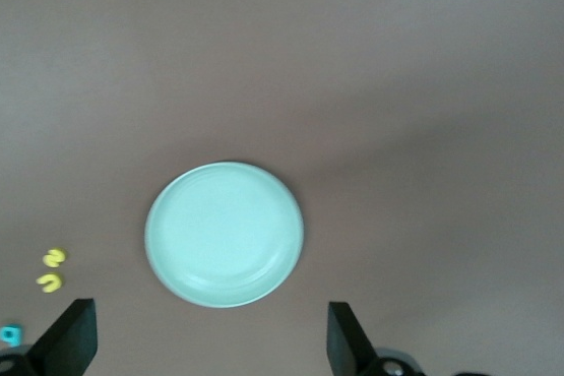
Prompt: What is the remaining forward travel for the fingers to reach the blue plate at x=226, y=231, in m?
Response: 0.356m

